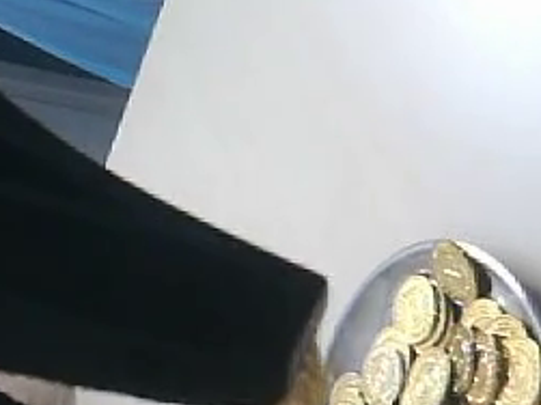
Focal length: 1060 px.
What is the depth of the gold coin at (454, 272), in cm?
50.5
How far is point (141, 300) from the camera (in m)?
0.12
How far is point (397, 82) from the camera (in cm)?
58.1
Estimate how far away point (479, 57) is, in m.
0.52
